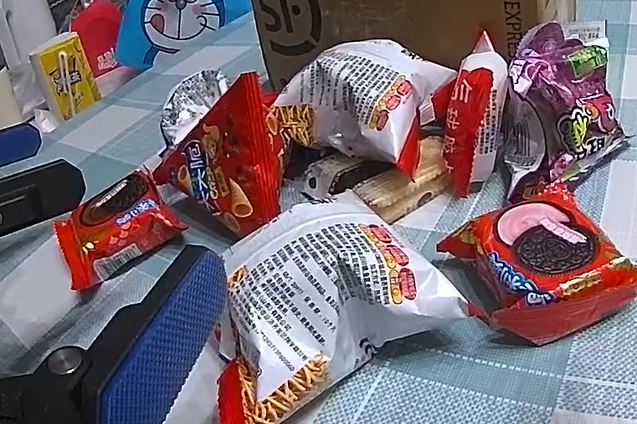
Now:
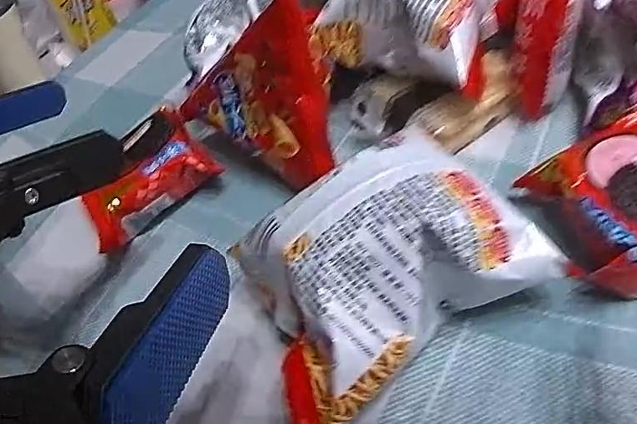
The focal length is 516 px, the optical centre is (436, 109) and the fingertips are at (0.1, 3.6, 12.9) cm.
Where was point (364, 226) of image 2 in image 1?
[291, 259]
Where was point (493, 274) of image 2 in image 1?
[401, 309]
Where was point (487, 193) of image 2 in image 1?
[400, 243]
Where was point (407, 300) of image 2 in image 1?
[324, 324]
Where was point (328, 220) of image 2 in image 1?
[263, 255]
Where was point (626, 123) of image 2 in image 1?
[539, 193]
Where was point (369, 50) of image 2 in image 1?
[320, 131]
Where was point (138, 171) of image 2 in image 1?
[112, 220]
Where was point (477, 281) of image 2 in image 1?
[388, 315]
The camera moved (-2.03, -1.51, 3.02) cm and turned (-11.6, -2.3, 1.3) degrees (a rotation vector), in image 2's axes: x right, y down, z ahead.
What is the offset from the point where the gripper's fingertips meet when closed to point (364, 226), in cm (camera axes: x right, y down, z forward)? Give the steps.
Match in image 1: (291, 259)
Lens distortion: too large to triangulate
Estimated depth: about 14.3 cm
Right of the camera = (x - centre x) * depth / focal length = (364 - 436) * 14.3 / 516 = -2.0 cm
Down from the camera = (y - centre y) * depth / focal length = (226 - 109) * 14.3 / 516 = 3.2 cm
Offset = (right, down, depth) - fingertips = (-2.0, 3.2, 14.3) - (0.1, 3.6, 12.9) = (-2.1, -0.4, 1.4) cm
Between the fingers? maybe
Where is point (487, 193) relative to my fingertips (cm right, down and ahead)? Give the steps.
Match in image 1: (400, 243)
Lens distortion: small
With the camera's turn undone = (400, 243) rotated by (11.6, 2.3, -1.3) degrees = (423, 136)
Shift in x = 423 - 487 = -64 px
Pixels from centre = 423 - 436 = -13 px
Depth = (focal length * move right - pixels from centre * move ahead) / shift = (516 * (-2.03) - (-13) * 3.02) / (-64) = (-1047.48 - (-39.26)) / (-64) = -1008.22 / (-64) = 15.8 cm
Right of the camera = (x - centre x) * depth / focal length = (487 - 436) * 15.8 / 516 = 1.6 cm
Down from the camera = (y - centre y) * depth / focal length = (193 - 109) * 15.8 / 516 = 2.6 cm
Offset = (right, down, depth) - fingertips = (1.6, 2.6, 15.8) - (0.1, 3.6, 12.9) = (1.5, -1.0, 2.9) cm
Between the fingers? no
